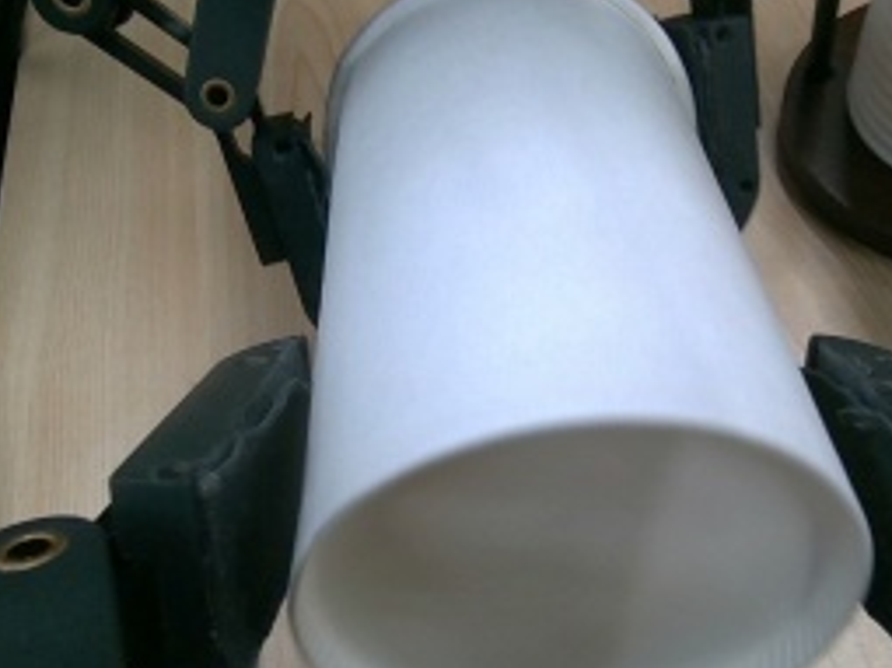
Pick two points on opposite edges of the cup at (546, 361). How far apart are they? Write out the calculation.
Real span ~ 4.8 cm
Endpoints: (306, 459), (757, 276)
Apparent span = sqrt((757 - 306)**2 + (459 - 276)**2) = 487 px
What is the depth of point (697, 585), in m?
0.071
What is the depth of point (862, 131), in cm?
21.7
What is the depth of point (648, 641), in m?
0.075
